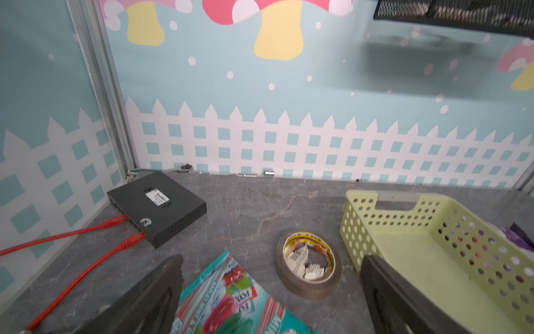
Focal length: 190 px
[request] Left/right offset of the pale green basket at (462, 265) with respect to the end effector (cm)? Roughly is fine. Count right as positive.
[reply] 32
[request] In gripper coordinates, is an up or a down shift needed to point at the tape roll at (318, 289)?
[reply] down
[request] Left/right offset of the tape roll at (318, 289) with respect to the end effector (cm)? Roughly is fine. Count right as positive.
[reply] 6
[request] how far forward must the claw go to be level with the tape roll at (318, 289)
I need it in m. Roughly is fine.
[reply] 0.09
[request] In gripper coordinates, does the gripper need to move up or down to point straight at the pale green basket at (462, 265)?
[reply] down
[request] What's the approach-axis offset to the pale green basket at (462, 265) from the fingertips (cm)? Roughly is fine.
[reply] 14
